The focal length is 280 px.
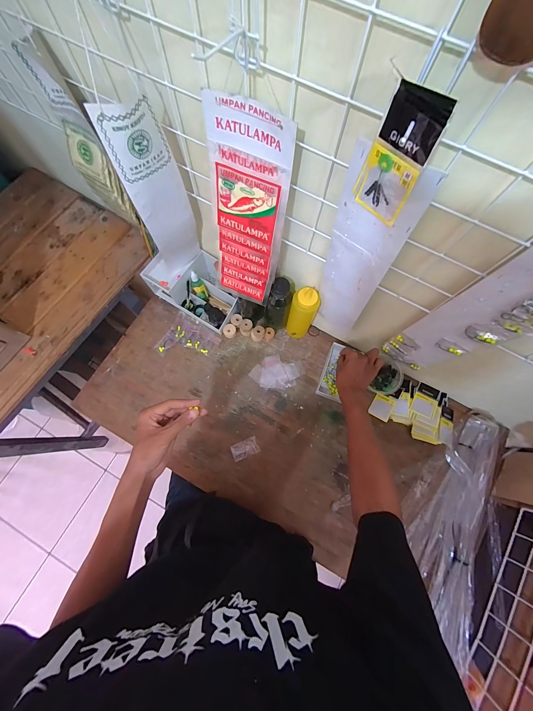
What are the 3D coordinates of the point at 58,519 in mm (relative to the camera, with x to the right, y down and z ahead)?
(-988, 779, 1316)

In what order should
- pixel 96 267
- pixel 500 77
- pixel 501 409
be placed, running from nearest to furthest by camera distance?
pixel 500 77 < pixel 501 409 < pixel 96 267

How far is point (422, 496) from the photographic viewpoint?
0.645 meters

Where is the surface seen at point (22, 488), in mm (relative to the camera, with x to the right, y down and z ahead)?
(-1145, 625, 1295)

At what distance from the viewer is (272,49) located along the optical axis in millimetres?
275

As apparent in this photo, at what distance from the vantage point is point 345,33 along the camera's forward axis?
23.9 cm

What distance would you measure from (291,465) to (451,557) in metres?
0.387

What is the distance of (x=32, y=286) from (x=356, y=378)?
0.808 metres

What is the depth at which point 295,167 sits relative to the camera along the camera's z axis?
1.221ft

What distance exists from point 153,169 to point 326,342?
53.1cm

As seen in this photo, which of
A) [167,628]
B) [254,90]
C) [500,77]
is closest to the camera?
[500,77]

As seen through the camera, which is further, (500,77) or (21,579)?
(21,579)

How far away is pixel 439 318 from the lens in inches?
18.10

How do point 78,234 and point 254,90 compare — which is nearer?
point 254,90

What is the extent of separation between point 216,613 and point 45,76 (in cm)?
76.1

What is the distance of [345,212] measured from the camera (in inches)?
14.53

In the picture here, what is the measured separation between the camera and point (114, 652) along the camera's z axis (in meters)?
0.242

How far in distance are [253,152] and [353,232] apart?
0.548 ft

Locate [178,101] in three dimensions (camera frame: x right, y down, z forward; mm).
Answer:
(-122, -351, 382)

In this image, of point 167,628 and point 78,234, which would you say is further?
point 78,234

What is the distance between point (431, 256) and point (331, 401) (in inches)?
16.39

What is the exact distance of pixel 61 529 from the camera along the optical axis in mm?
1306

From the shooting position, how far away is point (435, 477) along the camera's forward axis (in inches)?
25.71
